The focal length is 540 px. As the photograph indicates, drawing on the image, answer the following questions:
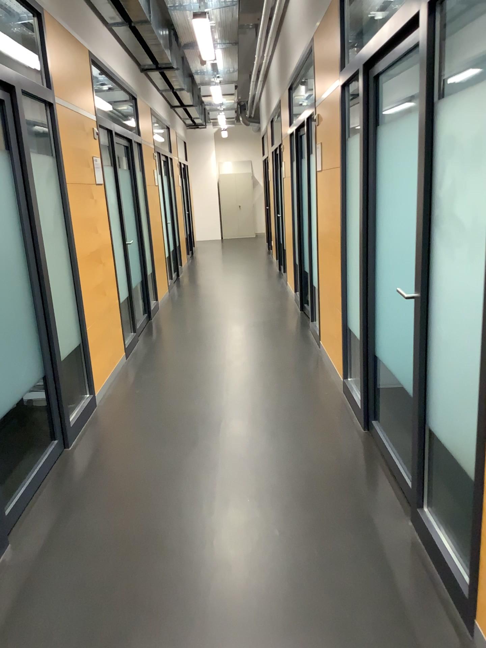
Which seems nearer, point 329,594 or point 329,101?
point 329,594

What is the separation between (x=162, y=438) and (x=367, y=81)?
235 centimetres

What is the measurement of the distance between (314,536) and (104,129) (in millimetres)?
3566

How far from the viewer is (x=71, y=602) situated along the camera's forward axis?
2014mm

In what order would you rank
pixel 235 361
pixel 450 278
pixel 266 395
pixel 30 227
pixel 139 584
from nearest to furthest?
pixel 450 278 → pixel 139 584 → pixel 30 227 → pixel 266 395 → pixel 235 361

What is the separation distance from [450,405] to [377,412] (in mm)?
1332

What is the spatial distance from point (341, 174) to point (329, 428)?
1.62 m

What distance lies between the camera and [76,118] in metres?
3.62

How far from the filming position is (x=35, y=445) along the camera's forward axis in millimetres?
3191

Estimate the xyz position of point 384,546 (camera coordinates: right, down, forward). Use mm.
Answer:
(593, 955, 2227)

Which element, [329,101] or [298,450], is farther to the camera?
[329,101]

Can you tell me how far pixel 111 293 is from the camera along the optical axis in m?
4.38

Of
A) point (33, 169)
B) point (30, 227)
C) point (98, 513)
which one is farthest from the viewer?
point (33, 169)

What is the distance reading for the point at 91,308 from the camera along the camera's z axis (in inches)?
153

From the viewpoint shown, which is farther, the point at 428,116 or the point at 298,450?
the point at 298,450

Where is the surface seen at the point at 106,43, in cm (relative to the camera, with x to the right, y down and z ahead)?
(-120, -243, 475)

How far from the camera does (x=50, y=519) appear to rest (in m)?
2.54

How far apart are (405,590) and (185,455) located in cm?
146

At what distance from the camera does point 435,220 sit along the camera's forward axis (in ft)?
6.20

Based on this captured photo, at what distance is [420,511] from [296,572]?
64 centimetres

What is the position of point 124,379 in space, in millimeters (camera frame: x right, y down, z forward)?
(-951, 507, 4324)

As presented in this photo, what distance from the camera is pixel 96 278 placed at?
4016 mm

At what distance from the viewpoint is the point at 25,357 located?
2.77 meters
